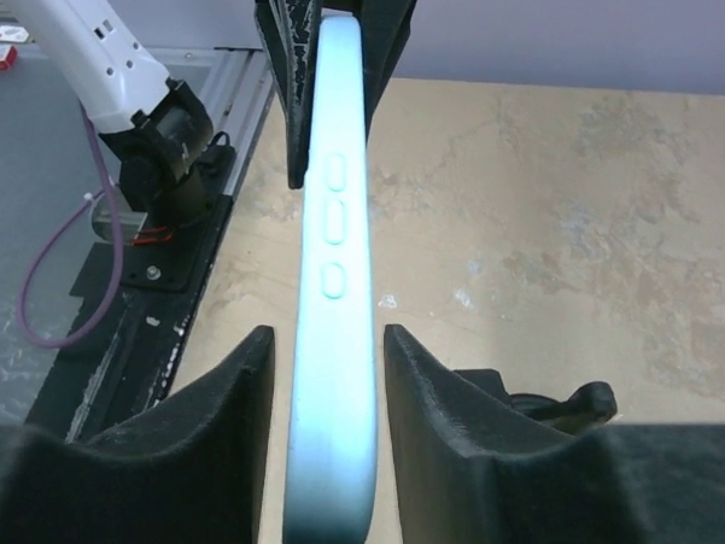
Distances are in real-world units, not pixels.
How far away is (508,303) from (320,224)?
1.403 feet

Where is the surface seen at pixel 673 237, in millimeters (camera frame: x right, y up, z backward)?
(308, 34, -533)

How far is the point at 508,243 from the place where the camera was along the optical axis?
20.98 inches

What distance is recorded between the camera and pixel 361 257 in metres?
0.089

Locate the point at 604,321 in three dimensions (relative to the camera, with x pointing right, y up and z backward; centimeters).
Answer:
(21.8, -4.5, -48.2)

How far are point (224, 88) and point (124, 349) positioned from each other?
0.378 metres

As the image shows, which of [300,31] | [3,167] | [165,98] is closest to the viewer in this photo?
[300,31]

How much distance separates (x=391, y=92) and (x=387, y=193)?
174mm

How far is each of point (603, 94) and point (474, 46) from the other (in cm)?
16.8

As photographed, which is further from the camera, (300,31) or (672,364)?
(672,364)

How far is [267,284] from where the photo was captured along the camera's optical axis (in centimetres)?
51.3

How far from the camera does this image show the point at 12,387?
1.469 feet

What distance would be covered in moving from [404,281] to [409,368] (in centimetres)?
40.6

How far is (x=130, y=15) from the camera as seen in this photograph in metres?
0.699

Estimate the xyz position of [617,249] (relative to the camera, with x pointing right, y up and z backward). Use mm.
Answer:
(249, 22, -526)

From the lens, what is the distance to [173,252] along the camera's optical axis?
1.711 ft

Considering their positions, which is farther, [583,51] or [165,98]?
[583,51]

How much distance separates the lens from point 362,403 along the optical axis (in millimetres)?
75

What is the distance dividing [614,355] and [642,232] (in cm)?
14.8

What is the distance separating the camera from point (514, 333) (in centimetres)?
47.6

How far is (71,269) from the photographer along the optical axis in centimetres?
51.8

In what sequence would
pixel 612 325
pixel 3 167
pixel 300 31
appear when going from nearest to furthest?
pixel 300 31 < pixel 612 325 < pixel 3 167

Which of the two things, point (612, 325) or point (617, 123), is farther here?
point (617, 123)
